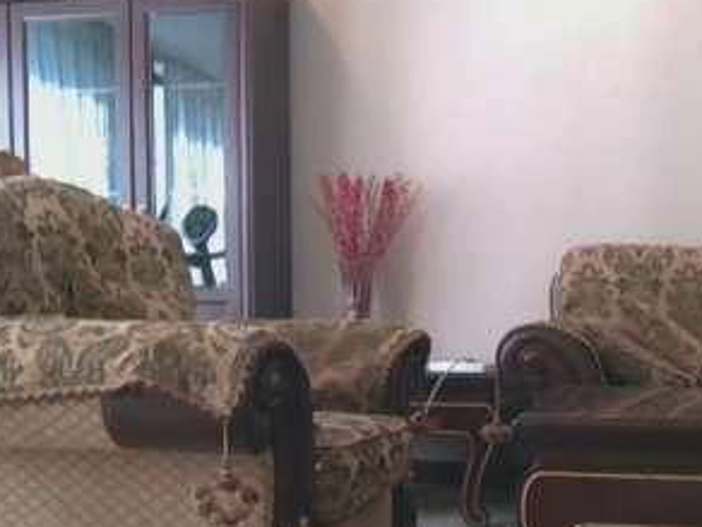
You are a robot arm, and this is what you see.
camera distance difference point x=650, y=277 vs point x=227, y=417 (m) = 1.81
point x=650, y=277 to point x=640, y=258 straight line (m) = 0.08
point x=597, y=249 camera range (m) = 3.40
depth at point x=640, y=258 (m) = 3.33
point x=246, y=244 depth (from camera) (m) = 3.66
